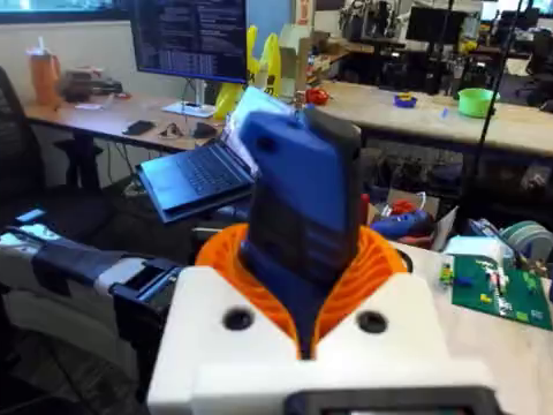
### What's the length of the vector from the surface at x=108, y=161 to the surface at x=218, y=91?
My estimate is 1.2 m.

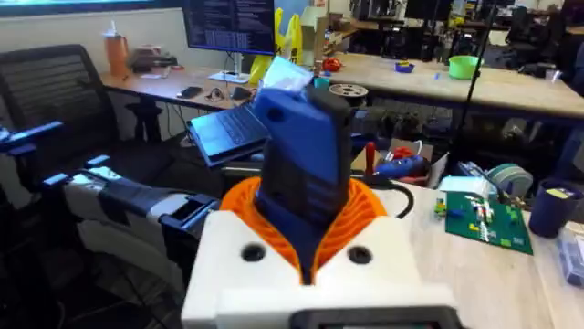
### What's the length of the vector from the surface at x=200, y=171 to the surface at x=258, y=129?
My estimate is 1.6 m.

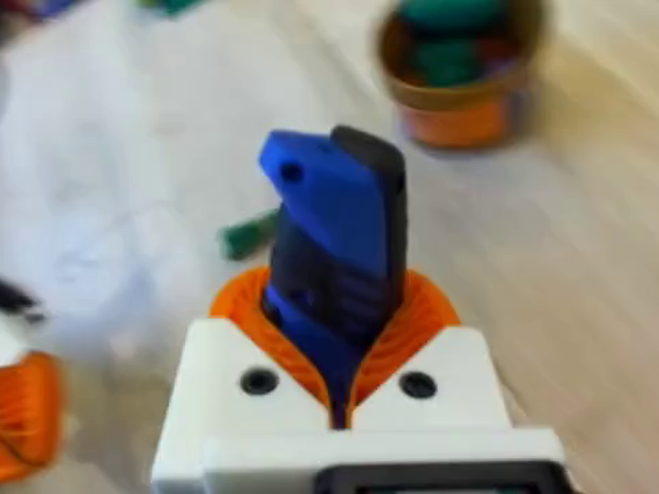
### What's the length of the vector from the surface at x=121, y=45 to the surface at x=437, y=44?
My estimate is 0.5 m.

